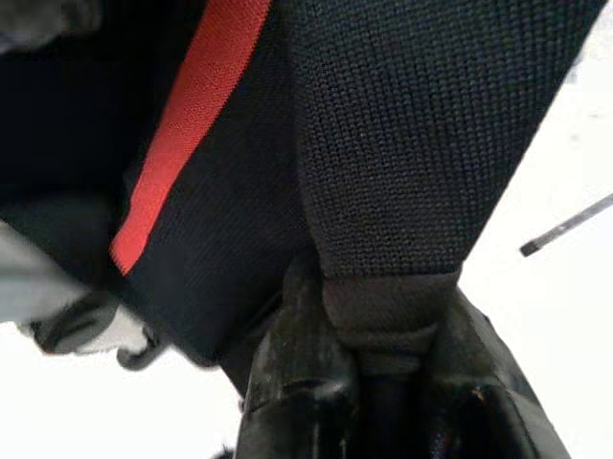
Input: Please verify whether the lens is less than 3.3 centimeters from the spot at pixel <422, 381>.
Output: no
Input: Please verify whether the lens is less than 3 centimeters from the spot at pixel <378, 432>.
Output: no
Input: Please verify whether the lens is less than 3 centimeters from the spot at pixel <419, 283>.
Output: no
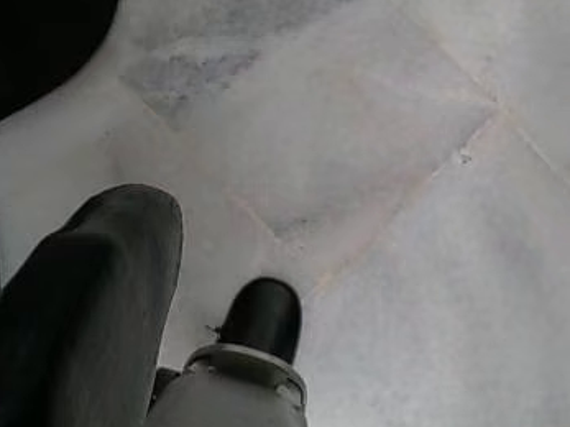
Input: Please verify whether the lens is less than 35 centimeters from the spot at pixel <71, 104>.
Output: no
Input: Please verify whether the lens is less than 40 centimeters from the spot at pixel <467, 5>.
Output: no
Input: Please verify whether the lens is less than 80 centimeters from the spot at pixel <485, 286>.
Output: yes
